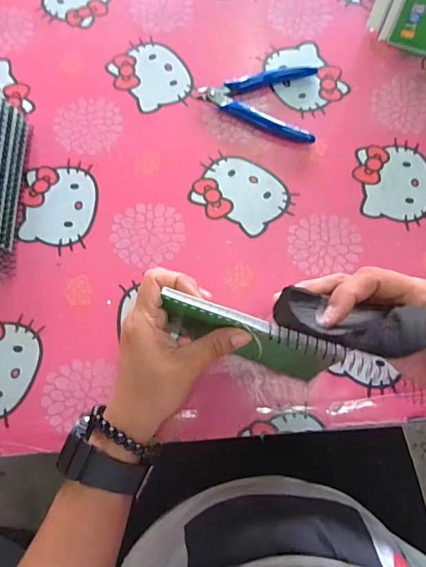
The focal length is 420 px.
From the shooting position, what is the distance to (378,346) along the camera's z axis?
19.1cm

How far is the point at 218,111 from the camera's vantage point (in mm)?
416

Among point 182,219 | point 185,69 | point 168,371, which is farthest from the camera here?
point 185,69

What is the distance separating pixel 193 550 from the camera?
1.127 ft

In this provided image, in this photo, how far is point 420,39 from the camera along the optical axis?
42.9 centimetres

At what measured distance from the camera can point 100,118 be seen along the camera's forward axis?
16.31 inches

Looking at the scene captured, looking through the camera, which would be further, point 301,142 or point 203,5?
point 203,5

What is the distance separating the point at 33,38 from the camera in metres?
0.44

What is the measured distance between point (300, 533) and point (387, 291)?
0.697 ft

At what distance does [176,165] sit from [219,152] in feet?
0.14

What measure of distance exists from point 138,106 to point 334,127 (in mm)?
197

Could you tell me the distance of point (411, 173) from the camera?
401mm

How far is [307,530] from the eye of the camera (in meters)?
0.33

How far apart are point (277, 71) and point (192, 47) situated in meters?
0.09

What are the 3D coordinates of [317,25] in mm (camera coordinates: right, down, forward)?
(111, -277, 446)

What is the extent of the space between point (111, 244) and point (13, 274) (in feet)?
0.29

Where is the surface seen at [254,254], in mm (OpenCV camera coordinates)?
(38, -27, 381)

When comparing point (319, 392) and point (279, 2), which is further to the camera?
point (279, 2)

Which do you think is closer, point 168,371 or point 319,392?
point 168,371

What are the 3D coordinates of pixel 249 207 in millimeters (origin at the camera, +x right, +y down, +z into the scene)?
(34, -71, 391)

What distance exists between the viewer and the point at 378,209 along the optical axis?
1.285 feet

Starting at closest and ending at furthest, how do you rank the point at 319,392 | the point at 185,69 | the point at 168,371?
the point at 168,371 → the point at 319,392 → the point at 185,69

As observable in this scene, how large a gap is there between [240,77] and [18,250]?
0.910 feet
